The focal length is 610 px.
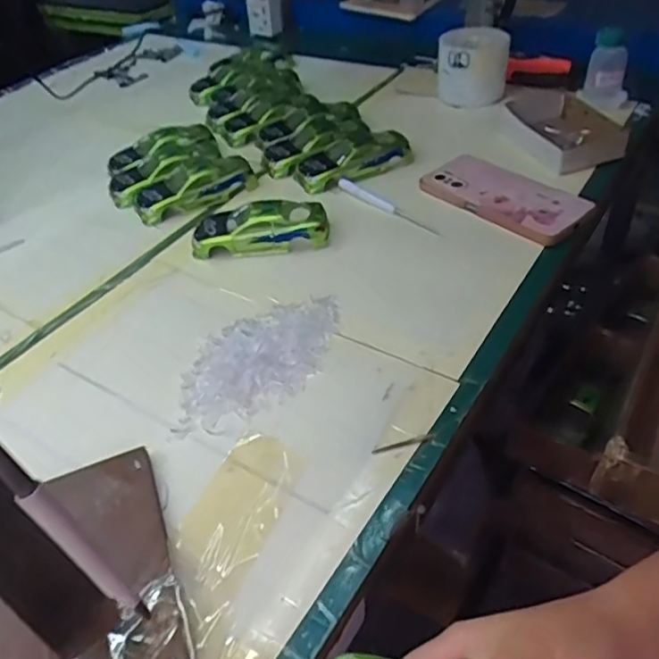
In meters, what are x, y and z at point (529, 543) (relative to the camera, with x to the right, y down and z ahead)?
(0.186, 0.199, 0.566)

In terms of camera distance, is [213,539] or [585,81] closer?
[213,539]

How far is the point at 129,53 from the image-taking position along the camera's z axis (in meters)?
0.91

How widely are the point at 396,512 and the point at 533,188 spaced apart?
356 millimetres

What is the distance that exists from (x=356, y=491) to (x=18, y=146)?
0.63m

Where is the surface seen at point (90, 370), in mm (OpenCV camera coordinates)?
(-184, 31, 468)

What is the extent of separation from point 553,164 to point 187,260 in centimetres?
37.4

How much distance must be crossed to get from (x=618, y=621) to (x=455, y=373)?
0.20m

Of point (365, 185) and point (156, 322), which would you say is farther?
point (365, 185)

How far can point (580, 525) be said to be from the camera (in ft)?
1.70

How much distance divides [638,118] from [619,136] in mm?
190

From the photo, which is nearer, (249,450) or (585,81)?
(249,450)

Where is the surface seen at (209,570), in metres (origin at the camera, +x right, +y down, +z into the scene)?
(-0.068, 0.137, 0.346)

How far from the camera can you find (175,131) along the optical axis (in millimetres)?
688

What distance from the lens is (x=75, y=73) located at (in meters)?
0.93

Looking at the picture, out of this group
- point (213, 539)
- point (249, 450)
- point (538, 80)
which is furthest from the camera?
point (538, 80)

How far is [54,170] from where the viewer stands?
28.43 inches

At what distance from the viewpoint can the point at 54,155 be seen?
2.440ft

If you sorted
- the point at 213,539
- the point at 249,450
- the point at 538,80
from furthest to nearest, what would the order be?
the point at 538,80 → the point at 249,450 → the point at 213,539

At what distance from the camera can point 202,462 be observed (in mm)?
400

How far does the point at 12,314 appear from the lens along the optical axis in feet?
1.73

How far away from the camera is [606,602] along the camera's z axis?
269 mm

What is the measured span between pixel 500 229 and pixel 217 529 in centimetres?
36.1
